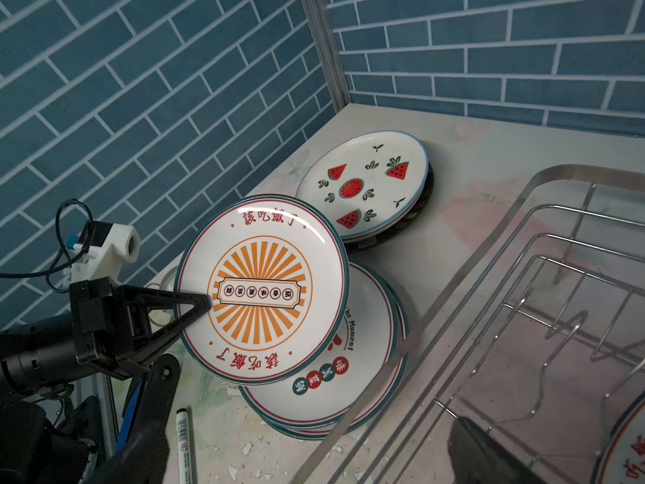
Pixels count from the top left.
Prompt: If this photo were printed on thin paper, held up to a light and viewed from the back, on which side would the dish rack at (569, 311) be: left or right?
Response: Left.

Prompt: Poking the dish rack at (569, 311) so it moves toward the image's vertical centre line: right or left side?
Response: Right.

